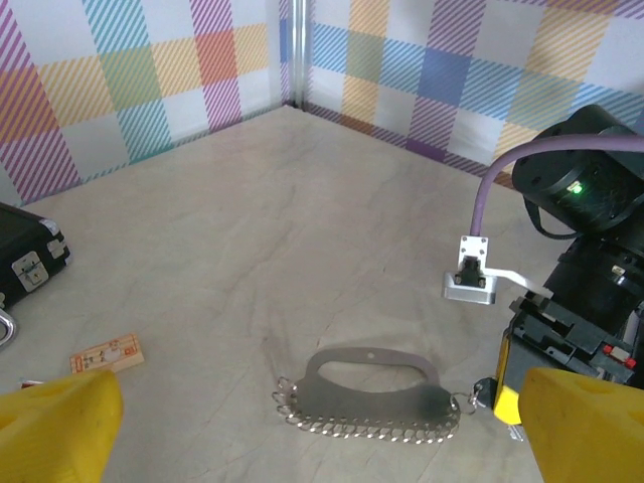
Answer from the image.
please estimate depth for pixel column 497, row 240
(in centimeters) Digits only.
55
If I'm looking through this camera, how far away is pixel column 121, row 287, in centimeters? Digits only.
45
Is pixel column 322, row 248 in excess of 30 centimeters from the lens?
Yep
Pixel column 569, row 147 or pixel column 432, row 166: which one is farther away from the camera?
pixel column 432, row 166
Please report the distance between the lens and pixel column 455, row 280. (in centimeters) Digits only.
31
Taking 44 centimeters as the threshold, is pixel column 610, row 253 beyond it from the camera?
Nope
